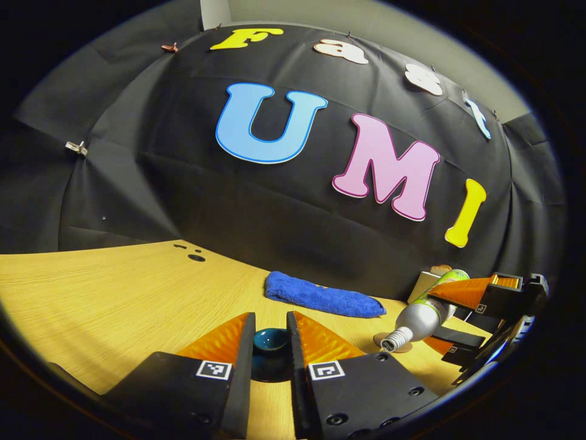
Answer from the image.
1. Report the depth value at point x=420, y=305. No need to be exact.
The depth is 187 mm.
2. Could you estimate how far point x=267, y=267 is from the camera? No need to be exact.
Maybe 610 mm.
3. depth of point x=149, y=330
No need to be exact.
The camera is 141 mm from point x=149, y=330.
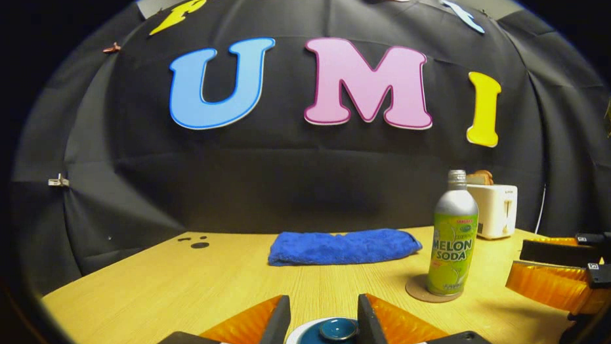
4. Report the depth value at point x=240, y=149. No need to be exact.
The depth is 550 mm.
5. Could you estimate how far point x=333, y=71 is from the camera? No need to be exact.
Maybe 523 mm.
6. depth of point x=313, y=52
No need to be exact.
The camera is 530 mm from point x=313, y=52.
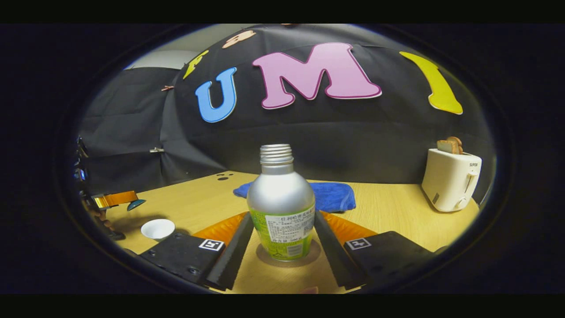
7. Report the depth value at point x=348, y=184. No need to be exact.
The depth is 409 mm.
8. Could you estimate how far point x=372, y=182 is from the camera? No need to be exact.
Maybe 380 mm.
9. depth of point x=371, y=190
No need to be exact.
The camera is 339 mm from point x=371, y=190.
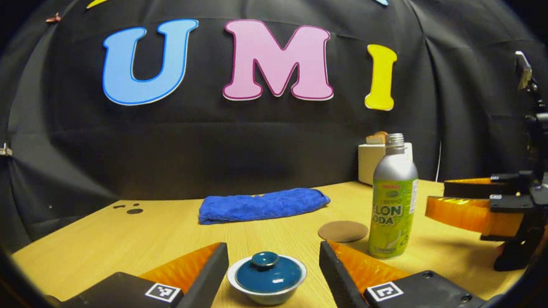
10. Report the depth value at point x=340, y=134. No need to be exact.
The depth is 655 mm.
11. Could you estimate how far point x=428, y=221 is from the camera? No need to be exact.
Maybe 280 mm.
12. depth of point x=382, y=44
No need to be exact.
The camera is 609 mm from point x=382, y=44.
